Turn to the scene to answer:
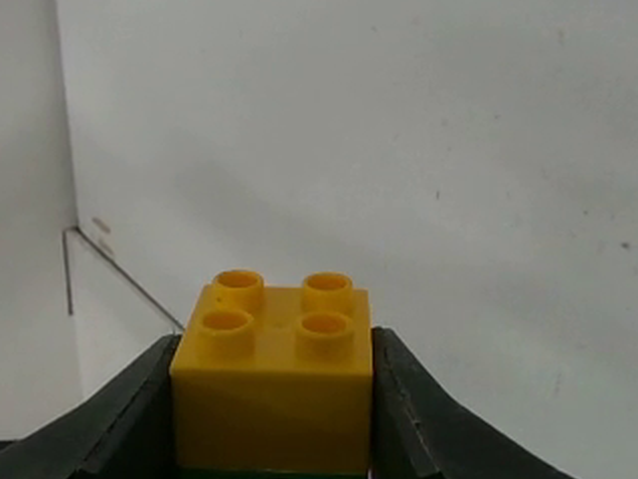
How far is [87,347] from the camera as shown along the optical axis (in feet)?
2.430

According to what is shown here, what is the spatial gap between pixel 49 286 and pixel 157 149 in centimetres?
24.9

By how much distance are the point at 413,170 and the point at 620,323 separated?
0.349 ft

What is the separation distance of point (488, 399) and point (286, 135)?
162mm

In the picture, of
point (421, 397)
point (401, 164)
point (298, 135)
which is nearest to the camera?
point (421, 397)

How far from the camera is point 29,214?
0.658 metres

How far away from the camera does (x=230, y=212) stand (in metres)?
0.471

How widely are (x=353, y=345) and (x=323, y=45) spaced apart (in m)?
0.255

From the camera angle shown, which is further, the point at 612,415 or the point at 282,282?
the point at 282,282

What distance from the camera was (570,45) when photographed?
26.5 centimetres

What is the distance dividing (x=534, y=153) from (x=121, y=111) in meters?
0.340

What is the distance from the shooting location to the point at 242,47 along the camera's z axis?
1.352ft

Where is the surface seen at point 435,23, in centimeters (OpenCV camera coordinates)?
(4.5, -8.3, 30.7)

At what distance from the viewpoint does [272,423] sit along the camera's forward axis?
0.409 ft

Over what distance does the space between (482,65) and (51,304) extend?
0.531 meters

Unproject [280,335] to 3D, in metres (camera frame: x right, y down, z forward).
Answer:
(-0.006, 0.016, 0.132)

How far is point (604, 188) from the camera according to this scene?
0.888ft

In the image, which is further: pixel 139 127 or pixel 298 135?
pixel 139 127

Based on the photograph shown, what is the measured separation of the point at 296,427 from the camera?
0.409ft

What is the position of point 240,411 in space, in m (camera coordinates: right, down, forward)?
(-0.012, 0.027, 0.124)

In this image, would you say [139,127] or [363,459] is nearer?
[363,459]

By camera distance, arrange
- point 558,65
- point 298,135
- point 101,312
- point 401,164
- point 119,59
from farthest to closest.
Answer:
point 101,312 → point 119,59 → point 298,135 → point 401,164 → point 558,65

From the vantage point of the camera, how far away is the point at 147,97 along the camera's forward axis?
20.13 inches
